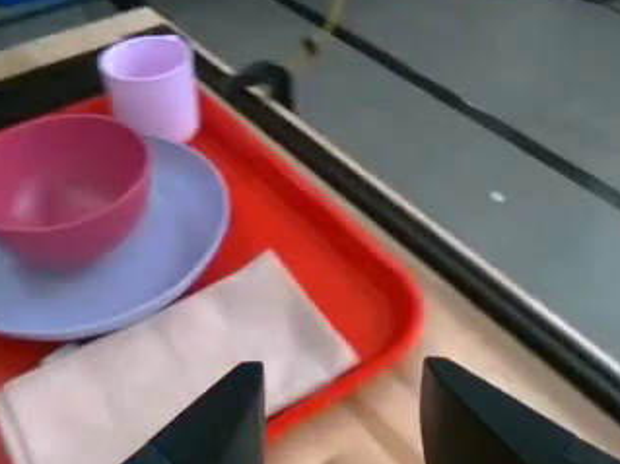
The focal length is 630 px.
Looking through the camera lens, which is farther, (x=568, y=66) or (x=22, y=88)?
(x=568, y=66)

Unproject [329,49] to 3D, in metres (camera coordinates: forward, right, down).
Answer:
(2.773, 0.079, -0.779)

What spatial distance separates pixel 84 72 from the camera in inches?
29.70

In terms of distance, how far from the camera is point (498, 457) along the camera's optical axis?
7.1 cm

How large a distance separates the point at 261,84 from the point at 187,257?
284 mm

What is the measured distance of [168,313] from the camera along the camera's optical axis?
18.58 inches

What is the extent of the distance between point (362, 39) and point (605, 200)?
1.32 m

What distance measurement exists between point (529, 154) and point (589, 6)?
128.3 cm

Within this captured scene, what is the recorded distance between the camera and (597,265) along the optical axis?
1.78 metres

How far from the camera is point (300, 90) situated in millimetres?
2523

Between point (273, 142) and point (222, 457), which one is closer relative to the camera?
point (222, 457)

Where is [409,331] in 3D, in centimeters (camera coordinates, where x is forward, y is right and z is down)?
(45.9, 7.2, 7.2)

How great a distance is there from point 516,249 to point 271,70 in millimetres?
1299

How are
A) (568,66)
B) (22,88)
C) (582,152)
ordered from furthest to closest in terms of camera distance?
(568,66)
(582,152)
(22,88)

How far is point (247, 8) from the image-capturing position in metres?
3.17

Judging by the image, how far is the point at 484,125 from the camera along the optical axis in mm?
2330

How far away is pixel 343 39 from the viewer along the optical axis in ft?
9.36

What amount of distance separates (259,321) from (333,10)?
9.451 ft

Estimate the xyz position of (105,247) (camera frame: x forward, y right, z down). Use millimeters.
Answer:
(479, -157, 12)

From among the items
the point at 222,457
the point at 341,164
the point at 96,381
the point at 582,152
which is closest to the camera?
the point at 222,457

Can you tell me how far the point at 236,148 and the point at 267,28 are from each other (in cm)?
252.7

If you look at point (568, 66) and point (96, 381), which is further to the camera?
point (568, 66)

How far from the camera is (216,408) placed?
8.2cm
